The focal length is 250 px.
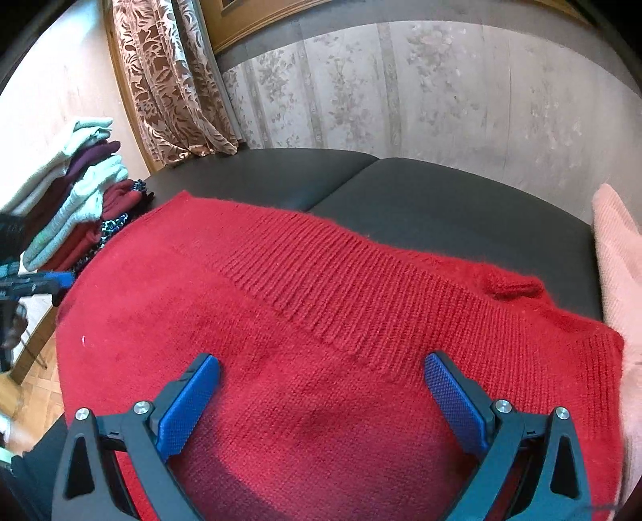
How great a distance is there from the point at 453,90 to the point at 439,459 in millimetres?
402

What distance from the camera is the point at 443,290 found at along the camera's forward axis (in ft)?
0.446

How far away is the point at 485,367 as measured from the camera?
10.0cm

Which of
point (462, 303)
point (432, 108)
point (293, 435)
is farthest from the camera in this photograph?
point (432, 108)

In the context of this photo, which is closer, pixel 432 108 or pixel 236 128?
pixel 432 108

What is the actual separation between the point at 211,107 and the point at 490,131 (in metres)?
0.612

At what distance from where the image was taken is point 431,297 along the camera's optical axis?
0.134 m

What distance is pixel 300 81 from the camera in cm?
36.5

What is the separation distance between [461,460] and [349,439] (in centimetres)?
5.1

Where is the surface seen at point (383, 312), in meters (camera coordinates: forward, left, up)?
(0.132, -0.033, -0.018)

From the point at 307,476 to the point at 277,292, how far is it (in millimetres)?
102

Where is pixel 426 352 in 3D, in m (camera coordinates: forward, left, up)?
(0.114, -0.052, -0.037)

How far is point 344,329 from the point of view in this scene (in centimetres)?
12.7

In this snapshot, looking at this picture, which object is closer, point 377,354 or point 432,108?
point 377,354

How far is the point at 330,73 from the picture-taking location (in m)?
0.324

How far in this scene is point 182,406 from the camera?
0.234 feet

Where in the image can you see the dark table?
[441,192]

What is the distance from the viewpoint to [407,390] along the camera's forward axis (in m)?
0.103
